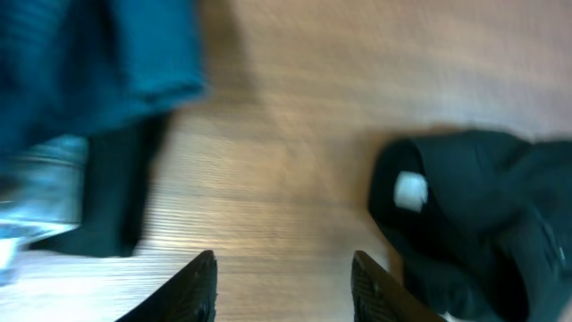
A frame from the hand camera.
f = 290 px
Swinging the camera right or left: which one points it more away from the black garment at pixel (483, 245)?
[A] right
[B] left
B
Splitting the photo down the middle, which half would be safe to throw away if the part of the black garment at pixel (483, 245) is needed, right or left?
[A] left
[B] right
A
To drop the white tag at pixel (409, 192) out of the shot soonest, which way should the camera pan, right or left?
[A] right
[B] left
B
